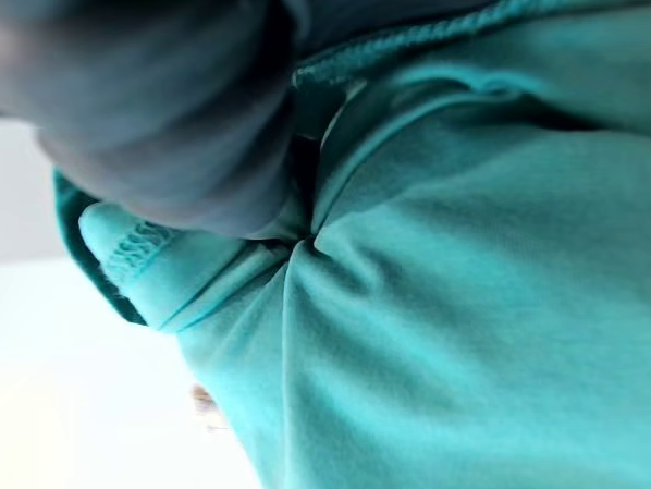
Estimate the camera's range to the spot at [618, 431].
2.9in.
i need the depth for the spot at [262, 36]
2.7in.
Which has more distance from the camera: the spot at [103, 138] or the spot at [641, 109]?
The spot at [641, 109].
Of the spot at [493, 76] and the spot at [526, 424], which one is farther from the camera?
The spot at [493, 76].
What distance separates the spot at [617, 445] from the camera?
2.9in.
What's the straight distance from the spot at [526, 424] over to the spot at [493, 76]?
3.8in.
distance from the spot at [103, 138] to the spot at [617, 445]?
5.3in.
